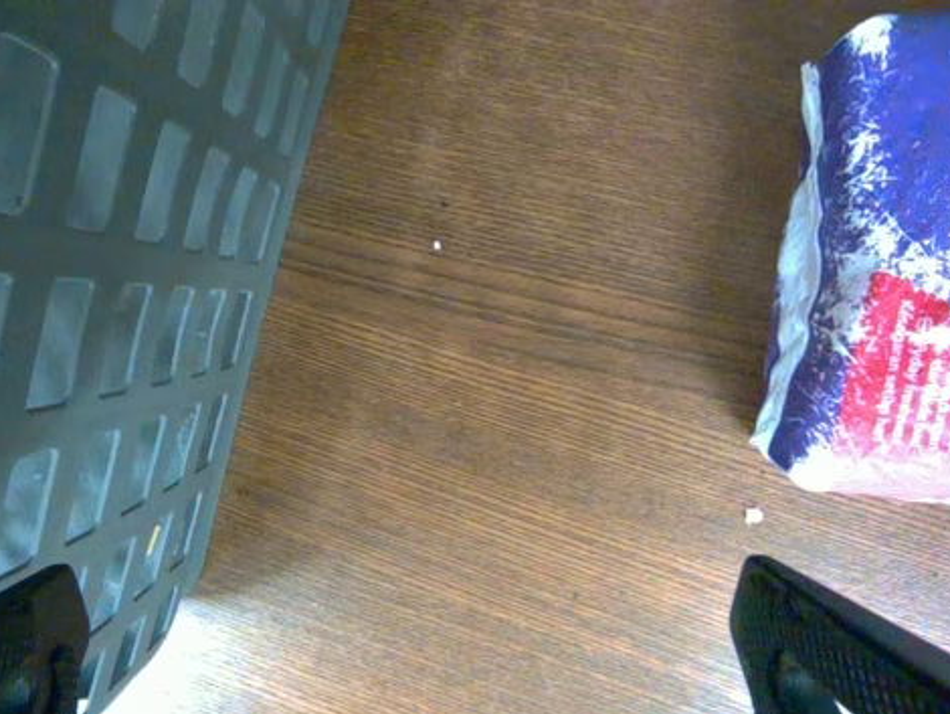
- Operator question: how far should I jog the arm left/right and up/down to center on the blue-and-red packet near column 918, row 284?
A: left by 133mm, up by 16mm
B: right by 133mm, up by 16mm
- B: right by 133mm, up by 16mm
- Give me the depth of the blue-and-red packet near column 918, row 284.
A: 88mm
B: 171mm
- B: 171mm
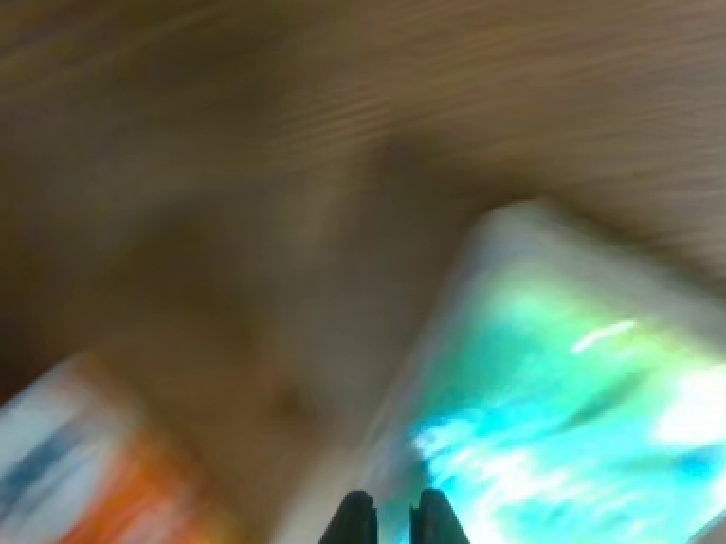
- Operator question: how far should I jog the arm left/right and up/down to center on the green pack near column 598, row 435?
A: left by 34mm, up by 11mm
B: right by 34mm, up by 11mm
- B: right by 34mm, up by 11mm
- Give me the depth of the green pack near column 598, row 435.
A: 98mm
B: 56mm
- A: 98mm
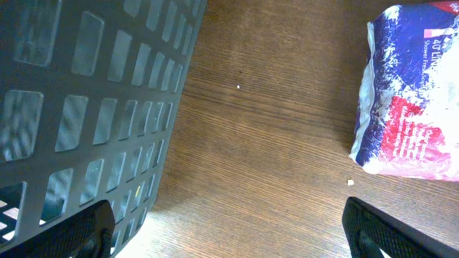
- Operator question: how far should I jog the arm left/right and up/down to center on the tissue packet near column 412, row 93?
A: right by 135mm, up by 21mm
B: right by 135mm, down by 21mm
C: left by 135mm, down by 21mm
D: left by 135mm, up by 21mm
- A: right by 135mm, up by 21mm
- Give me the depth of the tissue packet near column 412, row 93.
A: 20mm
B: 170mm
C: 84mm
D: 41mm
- B: 170mm
